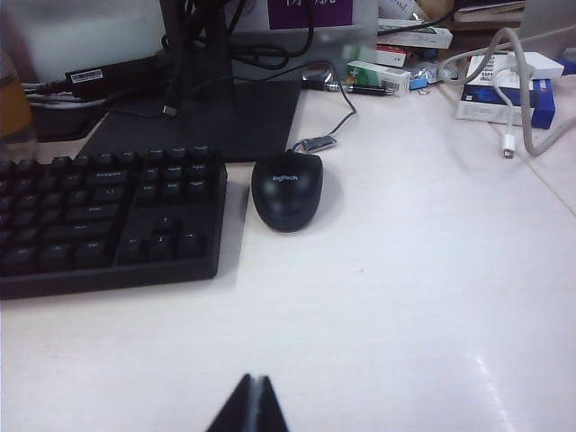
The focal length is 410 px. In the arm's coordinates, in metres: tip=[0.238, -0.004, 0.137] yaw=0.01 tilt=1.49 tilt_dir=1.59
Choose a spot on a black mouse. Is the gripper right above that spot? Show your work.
Black mouse: pixel (288, 188)
Where the gripper would land: below the image
Gap right in the image: about -0.006 m
Gap up in the image: about 0.226 m
Image right, in the arm's axes = (cos(yaw), sin(yaw)) = (cos(0.01), sin(0.01)) = (1.000, 0.010)
Image up, in the arm's axes = (-sin(yaw), cos(yaw)) = (-0.010, 1.000)
Move = gap right * image right + gap up * image up = -0.006 * (1.000, 0.010) + 0.226 * (-0.010, 1.000) = (-0.008, 0.226) m
Target = tip + move = (0.238, -0.004) + (-0.008, 0.226) = (0.230, 0.222) m
Length of the move = sqrt((-0.008)^2 + 0.226^2) = 0.226 m
Lined up (within 0.02 m)? 0.226 >= 0.02, so no
